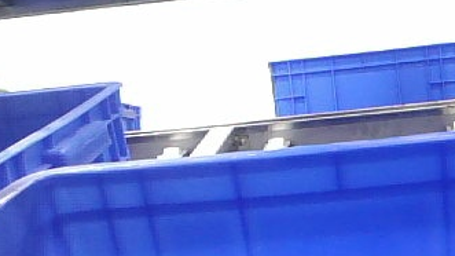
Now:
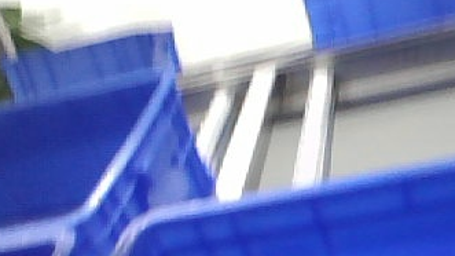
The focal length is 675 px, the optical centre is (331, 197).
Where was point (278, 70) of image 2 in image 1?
[236, 127]
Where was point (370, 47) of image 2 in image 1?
[330, 114]
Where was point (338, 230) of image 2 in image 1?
[258, 211]
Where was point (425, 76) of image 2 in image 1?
hidden
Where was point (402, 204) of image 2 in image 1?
[331, 186]
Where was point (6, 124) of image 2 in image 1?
out of view
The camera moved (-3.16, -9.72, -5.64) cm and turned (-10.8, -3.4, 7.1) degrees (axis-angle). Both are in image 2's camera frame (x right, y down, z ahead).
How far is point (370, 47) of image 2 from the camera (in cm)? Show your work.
Same point in image 1: (330, 114)
Lens distortion: small
Corrected for the turn = (330, 114) rotated by (10.8, 3.4, -7.1) degrees = (352, -21)
Disparity in y = -21 - 47 = -68 px
Pixels from centre = -21 - 197 = -218 px
Depth = (focal length * move down - pixels from centre * move ahead) / disparity = (675 * (-9.72) - (-218) * (-5.64)) / (-68) = (-6561 - 1229.52) / (-68) = -7790.52 / (-68) = 114.6 cm
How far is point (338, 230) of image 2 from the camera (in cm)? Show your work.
Same point in image 1: (258, 211)
Lens distortion: small
Corrected for the turn = (258, 211) rotated by (10.8, 3.4, -7.1) degrees = (292, 90)
Disparity in y = 90 - 230 = -140 px
Pixels from centre = 90 - 197 = -107 px
Depth = (focal length * move down - pixels from centre * move ahead) / disparity = (675 * (-9.72) - (-107) * (-5.64)) / (-140) = (-6561 - 603.48) / (-140) = -7164.48 / (-140) = 51.2 cm
